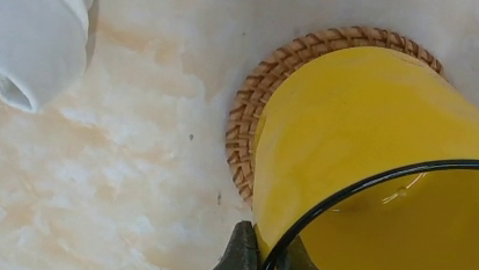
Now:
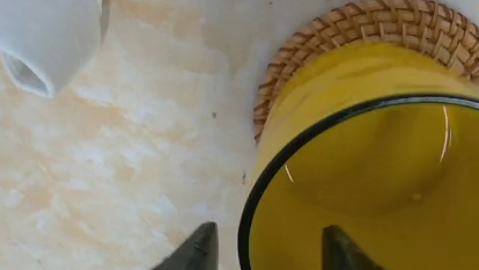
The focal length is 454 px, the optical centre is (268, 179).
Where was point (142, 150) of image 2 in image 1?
[123, 169]
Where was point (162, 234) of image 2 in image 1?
[140, 253]
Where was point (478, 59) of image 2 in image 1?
hidden
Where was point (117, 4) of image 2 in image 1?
[103, 32]
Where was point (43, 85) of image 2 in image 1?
[27, 101]
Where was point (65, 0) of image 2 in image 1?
[52, 26]
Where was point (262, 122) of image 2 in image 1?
[233, 146]
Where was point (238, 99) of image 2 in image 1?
[214, 122]
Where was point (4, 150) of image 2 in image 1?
out of view
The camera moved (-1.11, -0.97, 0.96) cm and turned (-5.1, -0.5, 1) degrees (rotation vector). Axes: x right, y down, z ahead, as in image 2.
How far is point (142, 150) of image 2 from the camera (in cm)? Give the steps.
Same point in image 1: (123, 169)
Lens distortion: small
With the camera's turn undone = (123, 169) rotated by (5.1, 0.5, -1) degrees = (126, 131)
Disparity in y = 131 - 150 = -19 px
Pixels from centre = 131 - 179 = -48 px
Depth = (focal length * move down - pixels from centre * move ahead) / disparity = (454 * (-0.97) - (-48) * 0.96) / (-19) = (-440.38 - (-46.08)) / (-19) = -394.3 / (-19) = 20.8 cm
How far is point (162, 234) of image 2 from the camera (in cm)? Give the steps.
Same point in image 1: (140, 253)
Lens distortion: small
With the camera's turn undone = (140, 253) rotated by (5.1, 0.5, -1) degrees = (147, 214)
Disparity in y = 214 - 234 = -20 px
Pixels from centre = 214 - 179 = 35 px
Depth = (focal length * move down - pixels from centre * move ahead) / disparity = (454 * (-0.97) - 35 * 0.96) / (-20) = (-440.38 - 33.6) / (-20) = -473.98 / (-20) = 23.7 cm
